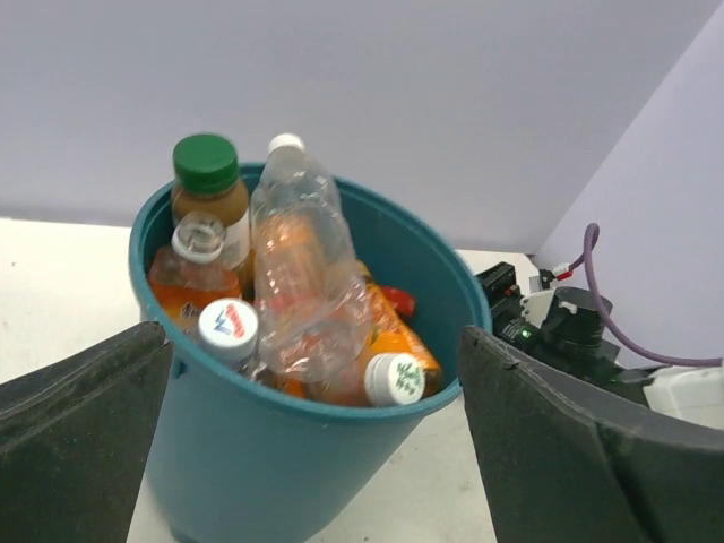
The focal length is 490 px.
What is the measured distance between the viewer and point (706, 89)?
0.821 meters

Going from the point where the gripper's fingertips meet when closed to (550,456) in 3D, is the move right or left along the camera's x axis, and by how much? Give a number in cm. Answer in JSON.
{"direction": "right", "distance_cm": 4.9}

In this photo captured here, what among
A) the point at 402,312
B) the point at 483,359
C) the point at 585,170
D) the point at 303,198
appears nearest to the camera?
the point at 483,359

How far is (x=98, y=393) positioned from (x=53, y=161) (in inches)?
24.61

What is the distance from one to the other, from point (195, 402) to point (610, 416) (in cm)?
23.0

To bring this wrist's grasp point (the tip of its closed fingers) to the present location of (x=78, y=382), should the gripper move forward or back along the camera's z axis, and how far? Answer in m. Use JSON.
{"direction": "back", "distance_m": 0.057}

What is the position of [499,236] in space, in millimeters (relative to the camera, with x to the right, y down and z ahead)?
(277, -70, 1016)

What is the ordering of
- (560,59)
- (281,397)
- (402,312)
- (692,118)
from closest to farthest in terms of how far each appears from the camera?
(281,397) < (402,312) < (560,59) < (692,118)

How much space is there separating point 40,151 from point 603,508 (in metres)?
0.698

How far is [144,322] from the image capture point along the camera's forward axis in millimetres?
132

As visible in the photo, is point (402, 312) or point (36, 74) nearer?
point (402, 312)

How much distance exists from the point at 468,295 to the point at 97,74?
1.622 ft

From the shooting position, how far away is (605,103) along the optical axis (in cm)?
86.7

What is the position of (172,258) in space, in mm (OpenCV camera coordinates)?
(-119, -8, 299)

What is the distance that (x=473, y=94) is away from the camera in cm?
75.8

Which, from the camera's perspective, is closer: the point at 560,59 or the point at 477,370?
the point at 477,370

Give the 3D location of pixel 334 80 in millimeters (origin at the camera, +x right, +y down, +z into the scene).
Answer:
(-38, -257, 662)

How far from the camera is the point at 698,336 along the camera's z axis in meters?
0.815

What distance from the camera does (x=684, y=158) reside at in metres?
0.845

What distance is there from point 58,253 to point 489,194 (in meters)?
0.709

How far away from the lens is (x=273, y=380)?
0.877 ft

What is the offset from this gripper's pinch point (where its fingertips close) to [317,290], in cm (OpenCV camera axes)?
(-0.9, -0.8, 12.3)

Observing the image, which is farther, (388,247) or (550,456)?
(388,247)

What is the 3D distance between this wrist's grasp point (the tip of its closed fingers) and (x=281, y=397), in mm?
99

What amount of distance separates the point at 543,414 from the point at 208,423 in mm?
222

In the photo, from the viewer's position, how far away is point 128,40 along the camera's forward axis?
53.8cm

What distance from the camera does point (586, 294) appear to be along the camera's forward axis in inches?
20.50
